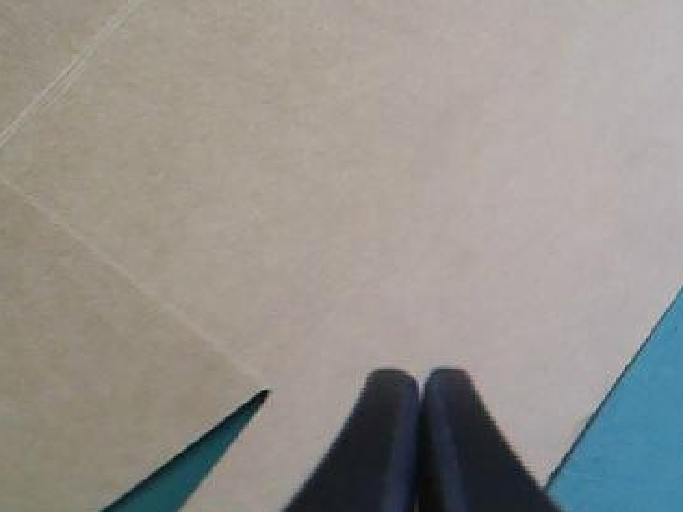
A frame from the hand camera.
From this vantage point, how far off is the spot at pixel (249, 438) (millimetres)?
It's roughly 338 mm from the lens.
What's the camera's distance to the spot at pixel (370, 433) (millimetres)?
Close to 101 mm.
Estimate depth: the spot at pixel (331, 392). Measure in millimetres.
Approximately 337 mm.
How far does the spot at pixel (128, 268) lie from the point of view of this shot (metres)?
0.374 m, roughly.
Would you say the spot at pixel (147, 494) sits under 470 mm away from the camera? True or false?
true
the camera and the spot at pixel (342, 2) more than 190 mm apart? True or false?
true
